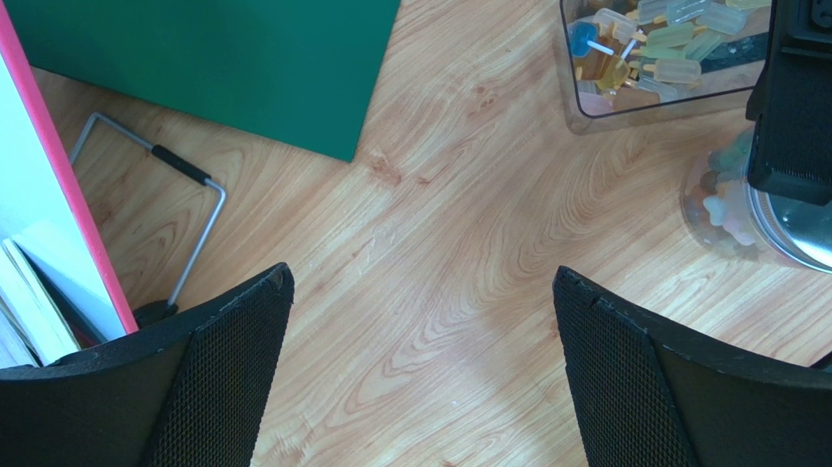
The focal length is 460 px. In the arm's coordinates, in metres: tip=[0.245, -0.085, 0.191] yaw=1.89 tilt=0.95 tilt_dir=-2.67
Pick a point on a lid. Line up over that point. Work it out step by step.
Lid: pixel (817, 233)
Spot straight below the gripper: (478, 259)
Gap right in the image ≈ 0.163 m
Gap up in the image ≈ 0.017 m
Image right, in the arm's axes = (cos(yaw), sin(yaw)) = (cos(1.89), sin(1.89)) = (-0.314, 0.949)
Image up, in the arm's axes = (-sin(yaw), cos(yaw)) = (-0.949, -0.314)
Move = gap right × image right + gap up × image up = 0.163 × (-0.314, 0.949) + 0.017 × (-0.949, -0.314) = (-0.067, 0.149) m
New position = tip + move = (0.245, -0.085) + (-0.067, 0.149) = (0.178, 0.064) m
Length of the move = √((-0.067)² + 0.149²) = 0.163 m
Already lined up (within 0.02 m)? 0.163 ≥ 0.02, so no
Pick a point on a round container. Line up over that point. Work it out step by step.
Round container: pixel (758, 226)
Spot straight below the gripper: (478, 259)
Gap right in the image ≈ 0.146 m
Gap up in the image ≈ 0.020 m
Image right, in the arm's axes = (cos(yaw), sin(yaw)) = (cos(1.89), sin(1.89)) = (-0.314, 0.949)
Image up, in the arm's axes = (-sin(yaw), cos(yaw)) = (-0.949, -0.314)
Move = gap right × image right + gap up × image up = 0.146 × (-0.314, 0.949) + 0.020 × (-0.949, -0.314) = (-0.065, 0.132) m
New position = tip + move = (0.245, -0.085) + (-0.065, 0.132) = (0.180, 0.047) m
Length of the move = √((-0.065)² + 0.132²) = 0.147 m
Already lined up (within 0.02 m)? 0.147 ≥ 0.02, so no
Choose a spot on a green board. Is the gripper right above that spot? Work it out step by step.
Green board: pixel (241, 42)
Spot straight below the gripper: (478, 259)
Gap right in the image ≈ -0.173 m
Gap up in the image ≈ 0.161 m
Image right, in the arm's axes = (cos(yaw), sin(yaw)) = (cos(1.89), sin(1.89)) = (-0.314, 0.949)
Image up, in the arm's axes = (-sin(yaw), cos(yaw)) = (-0.949, -0.314)
Move = gap right × image right + gap up × image up = -0.173 × (-0.314, 0.949) + 0.161 × (-0.949, -0.314) = (-0.098, -0.215) m
New position = tip + move = (0.245, -0.085) + (-0.098, -0.215) = (0.147, -0.300) m
Length of the move = √((-0.098)² + (-0.215)²) = 0.236 m
Lined up (within 0.02 m)? 0.236 ≥ 0.02, so no
